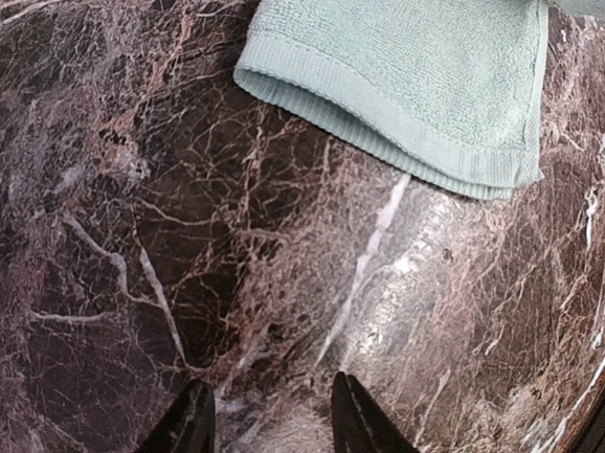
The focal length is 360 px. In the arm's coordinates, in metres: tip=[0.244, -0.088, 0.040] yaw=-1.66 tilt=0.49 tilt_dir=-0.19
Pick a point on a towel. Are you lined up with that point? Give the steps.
Towel: pixel (410, 52)
Going straight down, the gripper lands at: (269, 358)
Gap right in the image ≈ 0.057 m
Gap up in the image ≈ 0.114 m
Image right, in the arm's axes = (cos(yaw), sin(yaw)) = (cos(-1.66), sin(-1.66)) = (-0.089, -0.996)
Image up, in the arm's axes = (-sin(yaw), cos(yaw)) = (0.996, -0.089)
Move = gap right × image right + gap up × image up = 0.057 × (-0.089, -0.996) + 0.114 × (0.996, -0.089) = (0.108, -0.067) m
Goal = tip + move = (0.244, -0.088) + (0.108, -0.067) = (0.352, -0.155) m
Distance to move = √(0.108² + (-0.067)²) = 0.127 m
Lined up (within 0.02 m)? 0.127 ≥ 0.02, so no
